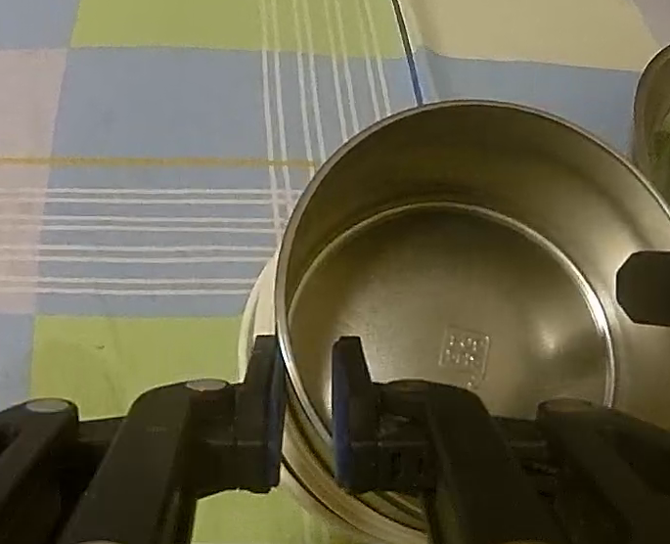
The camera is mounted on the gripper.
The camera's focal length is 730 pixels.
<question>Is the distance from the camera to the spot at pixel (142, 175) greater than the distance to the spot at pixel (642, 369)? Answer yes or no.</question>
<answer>Yes</answer>
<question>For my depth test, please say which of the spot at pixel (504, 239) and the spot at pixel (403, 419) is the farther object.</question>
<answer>spot at pixel (504, 239)</answer>
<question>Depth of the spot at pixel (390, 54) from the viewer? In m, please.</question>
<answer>0.374</answer>
